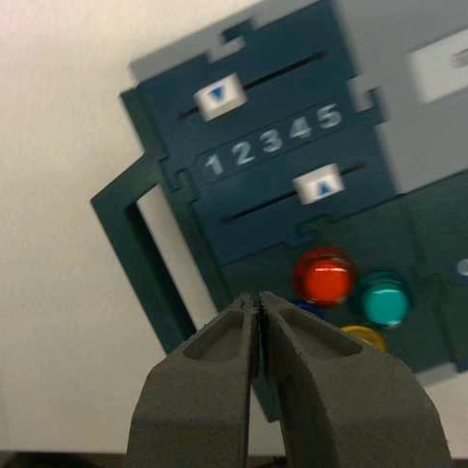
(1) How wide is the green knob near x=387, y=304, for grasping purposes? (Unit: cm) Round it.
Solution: Somewhere near 2 centimetres.
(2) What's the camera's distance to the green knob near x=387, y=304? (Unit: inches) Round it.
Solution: I'd estimate 8 inches.
